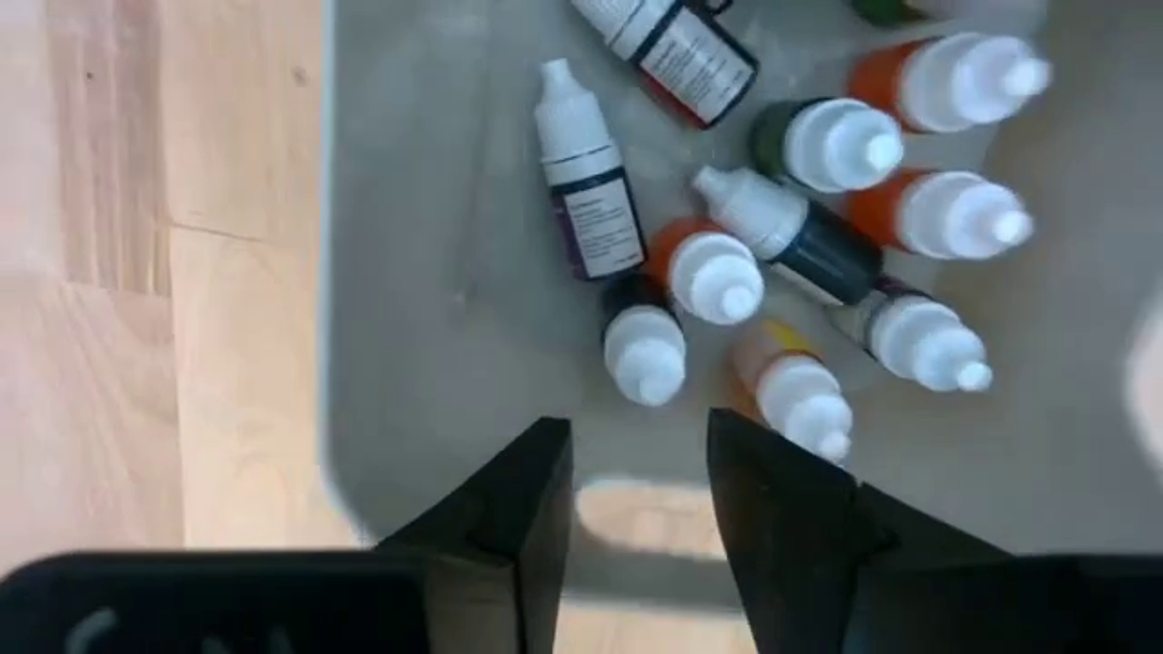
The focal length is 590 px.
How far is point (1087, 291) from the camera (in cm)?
11.1
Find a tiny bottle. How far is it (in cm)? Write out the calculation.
Location: (802, 238)
Opposite edges: (700, 173), (871, 287)
Apparent size = √((871 - 700)² + (287 - 173)²) = 206 px
Actual size ≈ 4.6 cm
Depth = focal length · actual size / apparent size = 590 · 4.6 / 206 = 13.2 cm
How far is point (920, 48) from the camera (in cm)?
10.9
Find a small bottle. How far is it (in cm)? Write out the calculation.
Location: (591, 197)
Opposite edges: (557, 61), (610, 274)
Apparent size = √((610 - 557)² + (274 - 61)²) = 219 px
Actual size ≈ 4.6 cm
Depth = focal length · actual size / apparent size = 590 · 4.6 / 219 = 12.4 cm
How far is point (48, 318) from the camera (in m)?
0.160
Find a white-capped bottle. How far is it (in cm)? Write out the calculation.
Location: (902, 326)
Opposite edges: (869, 297), (979, 390)
Apparent size = √((979 - 869)² + (390 - 297)²) = 144 px
Actual size ≈ 2.8 cm
Depth = focal length · actual size / apparent size = 590 · 2.8 / 144 = 11.5 cm
